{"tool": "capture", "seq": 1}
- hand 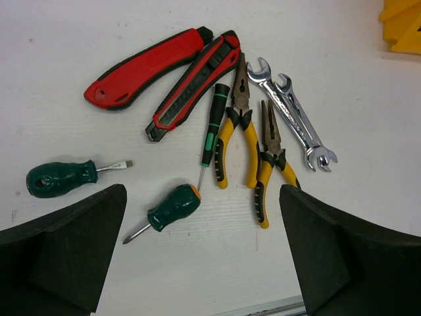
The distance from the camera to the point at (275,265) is 0.34 metres.
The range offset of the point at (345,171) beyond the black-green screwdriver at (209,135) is 0.07 metres.
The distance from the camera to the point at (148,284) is 0.29 metres.
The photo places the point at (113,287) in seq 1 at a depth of 0.28 metres.
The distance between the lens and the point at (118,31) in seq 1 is 0.27 metres.
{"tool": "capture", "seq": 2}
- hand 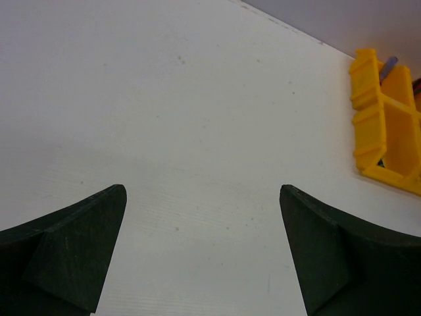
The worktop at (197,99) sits 0.47 metres from the camera.
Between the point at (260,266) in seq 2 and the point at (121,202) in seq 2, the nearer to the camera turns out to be the point at (121,202) in seq 2.
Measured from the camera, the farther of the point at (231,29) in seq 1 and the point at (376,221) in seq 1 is the point at (376,221) in seq 1.
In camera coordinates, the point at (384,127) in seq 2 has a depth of 0.54 metres.
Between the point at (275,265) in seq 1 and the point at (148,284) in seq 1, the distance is 0.16 metres.
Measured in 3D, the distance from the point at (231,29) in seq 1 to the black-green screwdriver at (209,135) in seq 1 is 0.13 metres.
